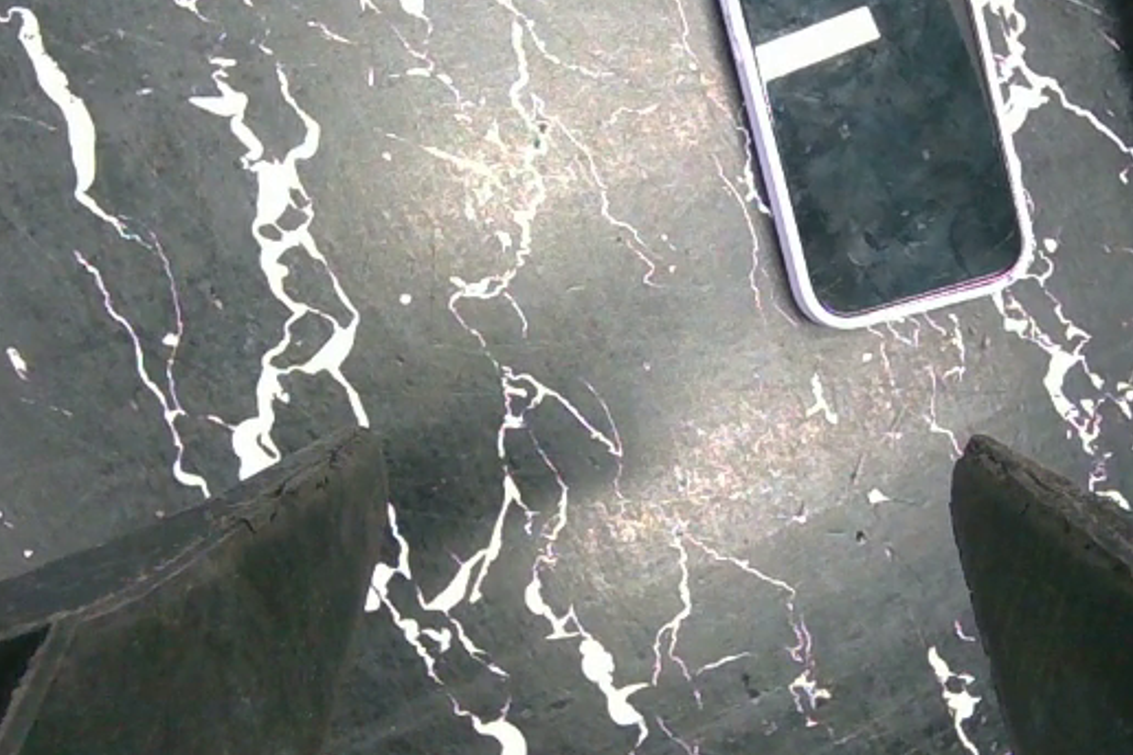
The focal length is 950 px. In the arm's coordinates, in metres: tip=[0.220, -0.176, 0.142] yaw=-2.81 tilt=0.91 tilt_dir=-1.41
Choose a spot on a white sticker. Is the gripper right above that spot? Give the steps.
White sticker: at (824, 42)
Spot straight below the gripper: (574, 407)
Gap right in the picture ≈ 0.069 m
Gap up in the picture ≈ 0.105 m
Picture right, in the arm's axes = (cos(yaw), sin(yaw)) = (cos(-2.81), sin(-2.81)) = (-0.946, -0.326)
Picture up, in the arm's axes = (-sin(yaw), cos(yaw)) = (0.326, -0.946)
Move = gap right × picture right + gap up × picture up = 0.069 × (-0.946, -0.326) + 0.105 × (0.326, -0.946) = (-0.031, -0.122) m
Goal = tip + move = (0.220, -0.176) + (-0.031, -0.122) = (0.189, -0.298) m
Distance to move = √((-0.031)² + (-0.122)²) = 0.126 m
Lined up (within 0.02 m)? 0.126 ≥ 0.02, so no
